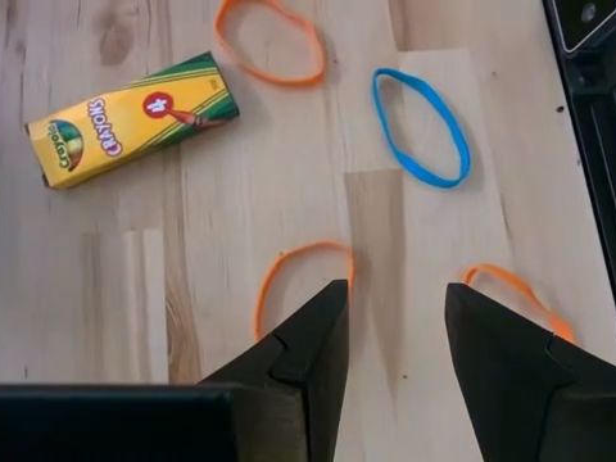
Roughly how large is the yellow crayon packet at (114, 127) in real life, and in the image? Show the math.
Physical size ≈ 9.7 cm
Edge pixels: (37, 159), (225, 83)
Size in the image = √((225 − 37)² + (159 − 83)²) = 203 px
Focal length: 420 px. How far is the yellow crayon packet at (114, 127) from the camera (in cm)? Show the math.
Distance = focal length × physical size / size in the image = 420 × 9.7 / 203 = 20.1 cm
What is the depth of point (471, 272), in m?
0.215
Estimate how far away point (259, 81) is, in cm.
22.9
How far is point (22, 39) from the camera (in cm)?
22.4
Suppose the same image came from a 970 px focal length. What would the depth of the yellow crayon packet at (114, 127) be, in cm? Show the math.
Distance = focal length × physical size / size in the image = 970 × 9.7 / 203 = 46.3 cm
